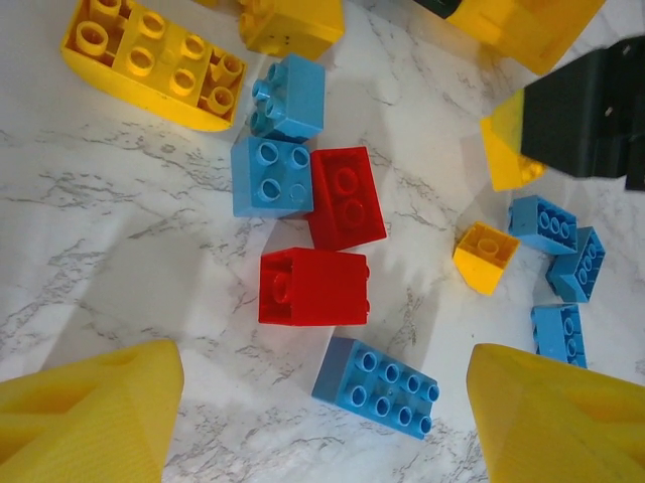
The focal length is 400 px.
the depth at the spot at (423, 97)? Around 269 millimeters
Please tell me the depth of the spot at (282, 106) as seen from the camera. Around 169 millimeters
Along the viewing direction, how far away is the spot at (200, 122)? Around 166 millimeters
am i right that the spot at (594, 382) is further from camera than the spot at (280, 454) No
